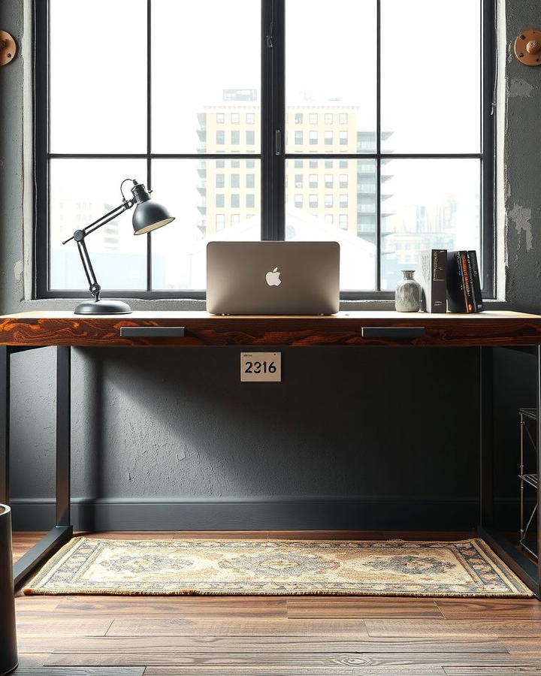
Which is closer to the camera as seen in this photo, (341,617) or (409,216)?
(341,617)

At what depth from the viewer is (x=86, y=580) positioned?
7.40ft

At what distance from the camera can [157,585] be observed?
2.21m

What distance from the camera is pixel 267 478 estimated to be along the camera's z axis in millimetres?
2807

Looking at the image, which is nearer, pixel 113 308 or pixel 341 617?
pixel 341 617

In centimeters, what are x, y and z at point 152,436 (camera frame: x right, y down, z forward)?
(-47, 39, 281)

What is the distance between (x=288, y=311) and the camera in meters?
2.34

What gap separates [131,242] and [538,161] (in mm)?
1654

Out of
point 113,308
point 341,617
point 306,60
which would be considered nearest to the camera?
point 341,617

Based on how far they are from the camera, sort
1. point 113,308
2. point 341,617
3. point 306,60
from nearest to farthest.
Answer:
point 341,617 < point 113,308 < point 306,60

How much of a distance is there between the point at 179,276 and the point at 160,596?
128 centimetres

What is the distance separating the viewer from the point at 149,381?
2.80 m

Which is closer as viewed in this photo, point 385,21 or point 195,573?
point 195,573

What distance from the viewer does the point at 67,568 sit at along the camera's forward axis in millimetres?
2363

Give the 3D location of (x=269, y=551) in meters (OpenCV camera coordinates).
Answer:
(0.00, 0.77, 2.52)

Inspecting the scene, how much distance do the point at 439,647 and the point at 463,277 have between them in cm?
123

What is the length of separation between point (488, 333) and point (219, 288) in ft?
2.87

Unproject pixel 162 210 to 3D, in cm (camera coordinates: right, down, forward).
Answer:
(-38, -45, 247)

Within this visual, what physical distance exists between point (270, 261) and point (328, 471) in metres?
0.94

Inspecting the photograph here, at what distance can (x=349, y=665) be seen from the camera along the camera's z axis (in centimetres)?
173

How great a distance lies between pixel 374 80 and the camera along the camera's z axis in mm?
2863

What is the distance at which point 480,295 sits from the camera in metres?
2.50

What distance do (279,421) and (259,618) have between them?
3.05 ft
